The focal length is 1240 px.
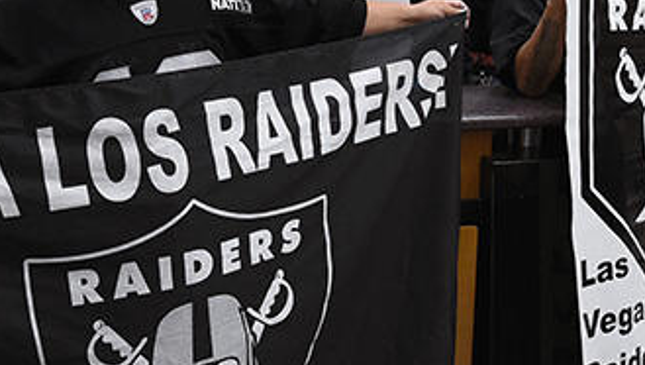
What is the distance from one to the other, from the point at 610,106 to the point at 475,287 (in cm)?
47

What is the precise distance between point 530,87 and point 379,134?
16.4 inches

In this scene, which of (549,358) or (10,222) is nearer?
(10,222)

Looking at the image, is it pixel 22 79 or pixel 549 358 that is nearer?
pixel 22 79

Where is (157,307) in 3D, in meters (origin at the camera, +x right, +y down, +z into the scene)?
(-0.26, 0.20, 2.02)

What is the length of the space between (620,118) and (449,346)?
557mm

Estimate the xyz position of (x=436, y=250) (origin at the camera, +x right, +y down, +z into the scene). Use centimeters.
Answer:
(22, 13, 238)

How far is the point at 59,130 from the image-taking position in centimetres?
194

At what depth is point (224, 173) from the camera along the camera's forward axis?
2064 millimetres

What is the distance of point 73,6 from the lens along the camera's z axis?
203 cm

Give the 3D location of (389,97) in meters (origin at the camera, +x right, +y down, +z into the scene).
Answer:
(0.12, -0.16, 2.26)

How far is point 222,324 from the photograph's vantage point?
210cm

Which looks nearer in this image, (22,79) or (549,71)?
(22,79)

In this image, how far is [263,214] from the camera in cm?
212

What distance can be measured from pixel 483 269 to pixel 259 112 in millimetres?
667

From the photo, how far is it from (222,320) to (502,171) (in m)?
0.68

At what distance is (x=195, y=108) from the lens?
6.68 ft

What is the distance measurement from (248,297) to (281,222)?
0.45 ft

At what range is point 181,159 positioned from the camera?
2.02 m

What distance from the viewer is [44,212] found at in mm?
1931

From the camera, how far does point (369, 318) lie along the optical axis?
233 centimetres
